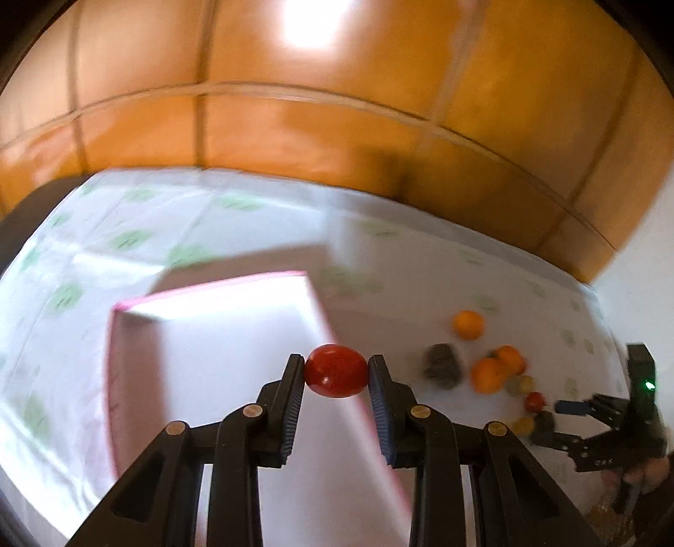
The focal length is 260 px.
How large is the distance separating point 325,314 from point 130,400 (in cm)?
20.1

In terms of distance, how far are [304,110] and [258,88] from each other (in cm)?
8.4

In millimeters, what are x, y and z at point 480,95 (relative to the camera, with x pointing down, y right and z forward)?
(-308, 227, 264)

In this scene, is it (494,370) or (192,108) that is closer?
(494,370)

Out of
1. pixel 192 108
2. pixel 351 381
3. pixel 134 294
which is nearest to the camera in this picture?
pixel 351 381

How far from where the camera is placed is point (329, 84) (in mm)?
288

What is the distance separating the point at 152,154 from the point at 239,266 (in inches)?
14.45

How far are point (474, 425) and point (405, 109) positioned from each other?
42.9 centimetres

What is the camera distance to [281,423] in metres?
0.072

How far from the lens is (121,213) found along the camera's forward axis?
27.5 centimetres

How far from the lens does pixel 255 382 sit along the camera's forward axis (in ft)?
0.631

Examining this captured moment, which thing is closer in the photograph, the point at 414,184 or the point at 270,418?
the point at 270,418

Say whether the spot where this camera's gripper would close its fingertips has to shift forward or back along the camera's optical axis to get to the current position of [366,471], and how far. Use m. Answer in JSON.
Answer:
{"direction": "forward", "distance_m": 0.034}

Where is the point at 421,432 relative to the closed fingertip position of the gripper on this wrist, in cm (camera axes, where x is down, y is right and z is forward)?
(0.7, 2.6, -6.4)

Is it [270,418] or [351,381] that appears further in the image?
[351,381]

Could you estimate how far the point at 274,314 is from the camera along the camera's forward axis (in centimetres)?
23.5

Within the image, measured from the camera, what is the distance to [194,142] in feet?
1.165

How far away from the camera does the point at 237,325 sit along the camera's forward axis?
0.219 meters

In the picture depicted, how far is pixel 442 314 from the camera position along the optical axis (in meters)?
0.292

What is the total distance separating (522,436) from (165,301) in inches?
15.53

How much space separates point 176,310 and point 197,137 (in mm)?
339

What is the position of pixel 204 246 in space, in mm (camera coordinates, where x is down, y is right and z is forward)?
(-54, -151, 268)

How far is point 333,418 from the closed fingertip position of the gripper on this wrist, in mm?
87

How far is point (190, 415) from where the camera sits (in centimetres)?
16.1

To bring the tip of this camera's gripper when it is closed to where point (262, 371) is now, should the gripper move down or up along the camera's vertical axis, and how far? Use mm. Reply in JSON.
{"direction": "down", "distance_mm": 30}

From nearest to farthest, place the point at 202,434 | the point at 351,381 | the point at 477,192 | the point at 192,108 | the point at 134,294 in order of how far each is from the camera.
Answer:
the point at 202,434 < the point at 351,381 < the point at 134,294 < the point at 192,108 < the point at 477,192

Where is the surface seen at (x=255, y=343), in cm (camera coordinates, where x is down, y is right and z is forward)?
(4.3, -6.8, 21.3)
